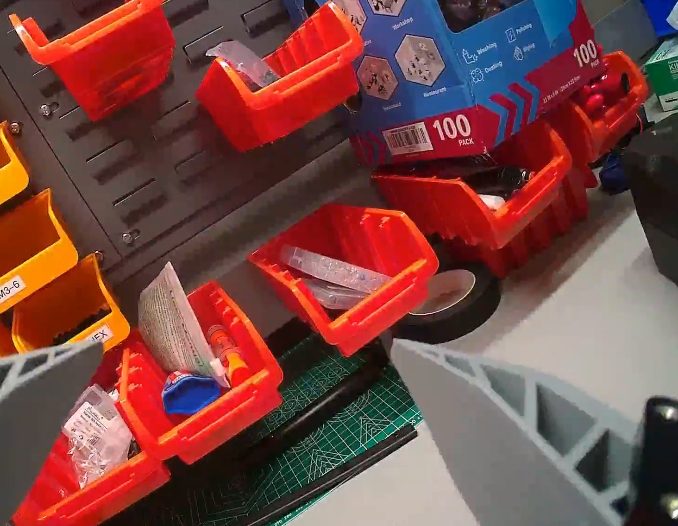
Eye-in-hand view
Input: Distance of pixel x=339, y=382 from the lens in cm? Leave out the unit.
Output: 45.0
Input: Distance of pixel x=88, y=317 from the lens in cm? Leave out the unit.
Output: 38.9
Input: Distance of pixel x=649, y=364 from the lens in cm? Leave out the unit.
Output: 31.2
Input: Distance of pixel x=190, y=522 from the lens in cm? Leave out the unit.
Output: 37.7
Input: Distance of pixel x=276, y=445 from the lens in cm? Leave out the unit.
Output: 41.7
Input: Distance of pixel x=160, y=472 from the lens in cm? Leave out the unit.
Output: 29.7
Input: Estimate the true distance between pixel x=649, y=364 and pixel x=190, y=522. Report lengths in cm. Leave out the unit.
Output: 37.9
